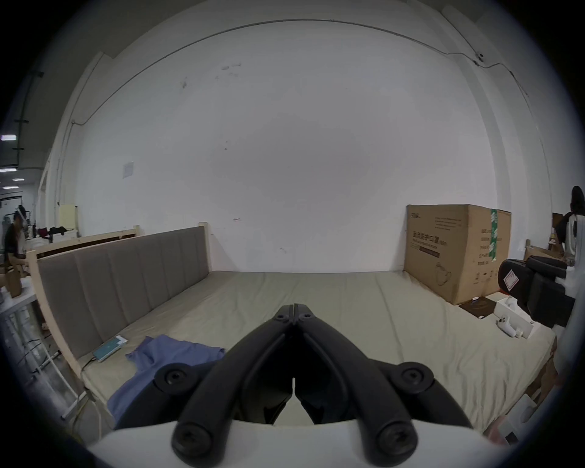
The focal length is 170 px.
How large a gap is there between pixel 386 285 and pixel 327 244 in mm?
483

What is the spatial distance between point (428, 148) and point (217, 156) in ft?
5.506

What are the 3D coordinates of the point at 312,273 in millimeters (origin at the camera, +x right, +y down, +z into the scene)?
(138, 267, 1176)

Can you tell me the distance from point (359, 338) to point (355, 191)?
3.035 feet

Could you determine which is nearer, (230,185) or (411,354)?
(411,354)

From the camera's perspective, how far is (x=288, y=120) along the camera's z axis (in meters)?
1.084

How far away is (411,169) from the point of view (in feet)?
3.453

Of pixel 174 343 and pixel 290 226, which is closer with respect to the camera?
pixel 174 343

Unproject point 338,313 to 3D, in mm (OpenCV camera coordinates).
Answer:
(194, 333, 676)

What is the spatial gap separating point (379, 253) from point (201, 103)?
6.326 feet

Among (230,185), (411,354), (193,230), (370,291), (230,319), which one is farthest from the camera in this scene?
(230,185)

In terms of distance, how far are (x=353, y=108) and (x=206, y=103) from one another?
121.9cm

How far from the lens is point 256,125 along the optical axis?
1.105 metres

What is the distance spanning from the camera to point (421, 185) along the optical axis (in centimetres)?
106.1

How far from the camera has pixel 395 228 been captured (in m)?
1.129

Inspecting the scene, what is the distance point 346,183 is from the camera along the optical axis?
3.672 ft

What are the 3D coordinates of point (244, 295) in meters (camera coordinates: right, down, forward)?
(-0.251, 0.319, 0.851)

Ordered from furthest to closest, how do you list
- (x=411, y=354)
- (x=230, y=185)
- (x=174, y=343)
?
(x=230, y=185), (x=174, y=343), (x=411, y=354)

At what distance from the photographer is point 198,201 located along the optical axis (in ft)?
3.969

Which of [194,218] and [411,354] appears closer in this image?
[411,354]

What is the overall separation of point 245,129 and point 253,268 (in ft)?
3.410

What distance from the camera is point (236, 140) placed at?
3.710 ft

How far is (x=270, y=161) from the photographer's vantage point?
3.732ft
